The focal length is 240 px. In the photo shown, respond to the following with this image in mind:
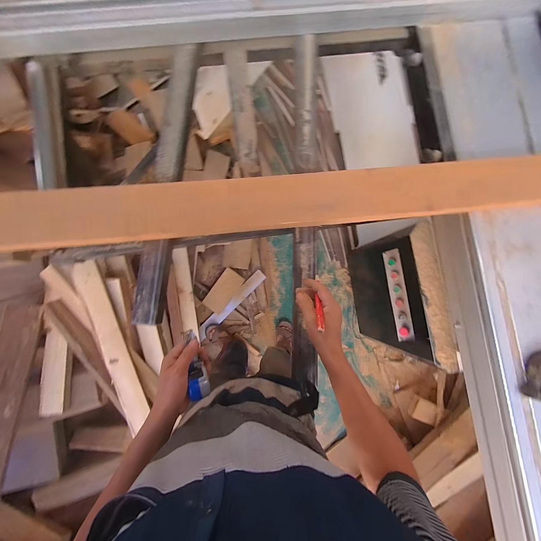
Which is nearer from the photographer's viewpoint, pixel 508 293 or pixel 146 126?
pixel 508 293

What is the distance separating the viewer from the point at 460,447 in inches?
45.68

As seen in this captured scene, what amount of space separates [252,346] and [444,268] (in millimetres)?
996

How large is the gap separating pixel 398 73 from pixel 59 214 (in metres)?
1.164

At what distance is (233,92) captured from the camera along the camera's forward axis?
0.663 m

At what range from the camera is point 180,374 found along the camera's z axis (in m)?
0.419

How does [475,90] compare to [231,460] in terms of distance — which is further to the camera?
[475,90]

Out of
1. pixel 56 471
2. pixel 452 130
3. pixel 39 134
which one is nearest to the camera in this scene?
pixel 39 134

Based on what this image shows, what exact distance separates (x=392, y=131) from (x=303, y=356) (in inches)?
38.68

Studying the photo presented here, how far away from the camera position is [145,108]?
140.7cm

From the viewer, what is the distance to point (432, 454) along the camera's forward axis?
1.215 m

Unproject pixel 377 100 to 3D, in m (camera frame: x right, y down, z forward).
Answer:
(0.450, -0.715, 1.011)

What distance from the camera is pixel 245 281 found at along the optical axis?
1362mm

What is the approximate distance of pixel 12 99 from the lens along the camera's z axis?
0.873 metres

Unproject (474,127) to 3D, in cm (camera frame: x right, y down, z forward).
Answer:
(57.0, -39.9, 67.4)

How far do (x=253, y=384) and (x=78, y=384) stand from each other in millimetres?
971

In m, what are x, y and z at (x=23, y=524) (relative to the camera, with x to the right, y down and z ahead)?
(-1.032, 1.059, 1.005)

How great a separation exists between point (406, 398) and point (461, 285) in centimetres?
98.3

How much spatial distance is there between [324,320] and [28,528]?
5.286 feet

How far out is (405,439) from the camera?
1.364m

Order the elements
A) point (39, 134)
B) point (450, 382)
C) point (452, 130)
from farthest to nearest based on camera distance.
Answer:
1. point (450, 382)
2. point (452, 130)
3. point (39, 134)

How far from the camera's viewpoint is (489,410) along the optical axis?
682mm

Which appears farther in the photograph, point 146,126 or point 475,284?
point 146,126
